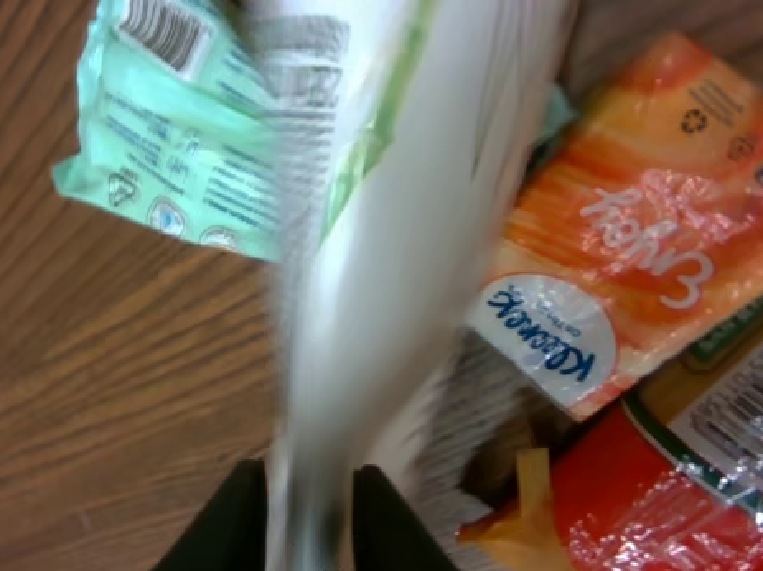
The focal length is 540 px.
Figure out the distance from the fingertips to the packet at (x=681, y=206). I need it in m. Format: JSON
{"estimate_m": 0.10}
